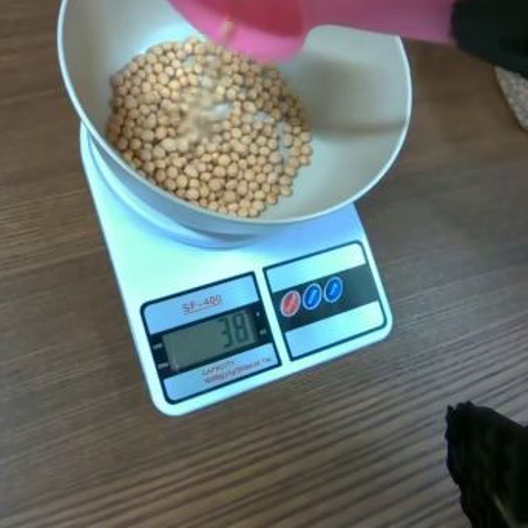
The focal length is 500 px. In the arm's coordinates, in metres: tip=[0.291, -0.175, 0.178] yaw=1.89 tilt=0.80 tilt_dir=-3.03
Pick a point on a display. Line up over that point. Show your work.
Display: at (224, 334)
Going straight down, the gripper lands at: (154, 420)
Gap right in the picture ≈ 0.035 m
Gap up in the picture ≈ 0.045 m
Picture right, in the arm's axes = (cos(yaw), sin(yaw)) = (cos(1.89), sin(1.89)) = (-0.314, 0.949)
Picture up, in the arm's axes = (-sin(yaw), cos(yaw)) = (-0.949, -0.314)
Move = gap right * picture right + gap up * picture up = 0.035 * (-0.314, 0.949) + 0.045 * (-0.949, -0.314) = (-0.054, 0.019) m
New position = tip + move = (0.291, -0.175) + (-0.054, 0.019) = (0.237, -0.156) m
Length of the move = sqrt((-0.054)^2 + 0.019^2) = 0.057 m
Already lined up (within 0.02 m)? 0.057 >= 0.02, so no
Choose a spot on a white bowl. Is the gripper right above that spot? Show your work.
White bowl: at (348, 71)
Going straight down, the gripper lands at: (154, 420)
Gap right in the picture ≈ 0.093 m
Gap up in the picture ≈ 0.186 m
Picture right, in the arm's axes = (cos(yaw), sin(yaw)) = (cos(1.89), sin(1.89)) = (-0.314, 0.949)
Picture up, in the arm's axes = (-sin(yaw), cos(yaw)) = (-0.949, -0.314)
Move = gap right * picture right + gap up * picture up = 0.093 * (-0.314, 0.949) + 0.186 * (-0.949, -0.314) = (-0.206, 0.030) m
New position = tip + move = (0.291, -0.175) + (-0.206, 0.030) = (0.085, -0.145) m
Length of the move = sqrt((-0.206)^2 + 0.030^2) = 0.208 m
Lined up (within 0.02 m)? 0.208 >= 0.02, so no
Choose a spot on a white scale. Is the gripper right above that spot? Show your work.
White scale: at (252, 311)
Going straight down, the gripper lands at: (154, 420)
Gap right in the picture ≈ 0.050 m
Gap up in the picture ≈ 0.058 m
Picture right, in the arm's axes = (cos(yaw), sin(yaw)) = (cos(1.89), sin(1.89)) = (-0.314, 0.949)
Picture up, in the arm's axes = (-sin(yaw), cos(yaw)) = (-0.949, -0.314)
Move = gap right * picture right + gap up * picture up = 0.050 * (-0.314, 0.949) + 0.058 * (-0.949, -0.314) = (-0.071, 0.029) m
New position = tip + move = (0.291, -0.175) + (-0.071, 0.029) = (0.220, -0.146) m
Length of the move = sqrt((-0.071)^2 + 0.029^2) = 0.077 m
Lined up (within 0.02 m)? 0.077 >= 0.02, so no
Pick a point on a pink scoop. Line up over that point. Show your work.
Pink scoop: at (274, 3)
Going straight down, the gripper lands at: (154, 420)
Gap right in the picture ≈ 0.029 m
Gap up in the picture ≈ 0.158 m
Picture right, in the arm's axes = (cos(yaw), sin(yaw)) = (cos(1.89), sin(1.89)) = (-0.314, 0.949)
Picture up, in the arm's axes = (-sin(yaw), cos(yaw)) = (-0.949, -0.314)
Move = gap right * picture right + gap up * picture up = 0.029 * (-0.314, 0.949) + 0.158 * (-0.949, -0.314) = (-0.159, -0.022) m
New position = tip + move = (0.291, -0.175) + (-0.159, -0.022) = (0.132, -0.197) m
Length of the move = sqrt((-0.159)^2 + (-0.022)^2) = 0.161 m
Already lined up (within 0.02 m)? 0.161 >= 0.02, so no
